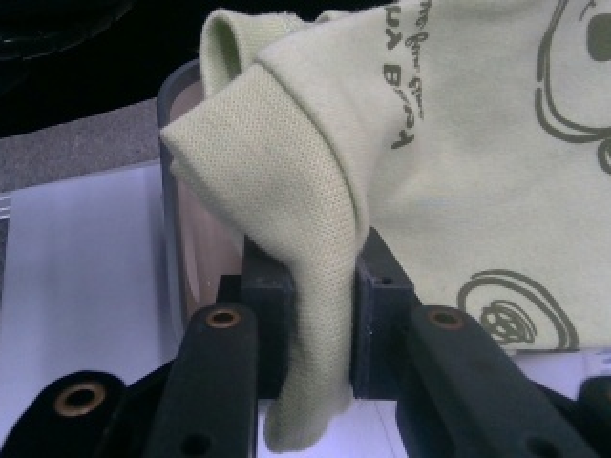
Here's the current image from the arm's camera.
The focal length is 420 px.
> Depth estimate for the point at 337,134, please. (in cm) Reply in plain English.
Roughly 8 cm from the viewpoint.
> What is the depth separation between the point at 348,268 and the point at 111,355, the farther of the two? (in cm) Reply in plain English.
It's 14 cm deeper.
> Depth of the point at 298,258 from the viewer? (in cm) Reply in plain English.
About 8 cm.
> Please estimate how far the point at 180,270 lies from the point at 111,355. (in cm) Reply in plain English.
I'd say 10 cm.
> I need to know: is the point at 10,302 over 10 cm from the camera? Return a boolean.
True
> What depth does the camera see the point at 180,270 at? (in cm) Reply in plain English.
About 16 cm from the camera.
